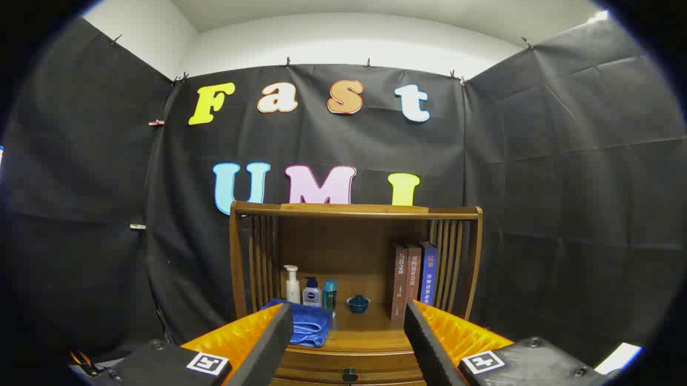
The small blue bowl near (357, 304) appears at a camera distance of 67.6 cm.
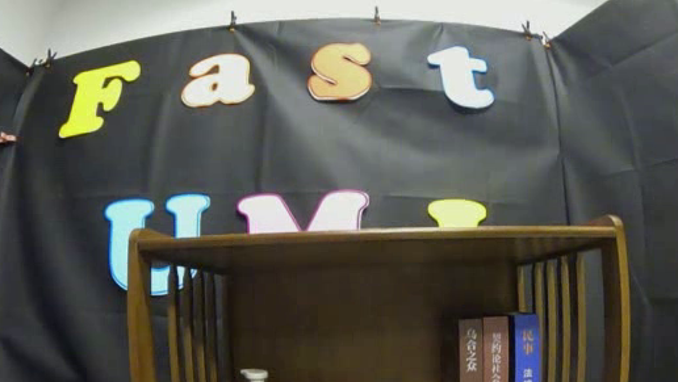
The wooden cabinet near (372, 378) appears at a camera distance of 67.8 cm.
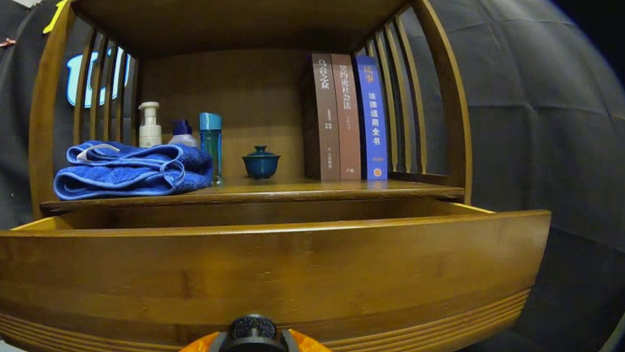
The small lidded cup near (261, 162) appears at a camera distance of 49.2 cm.
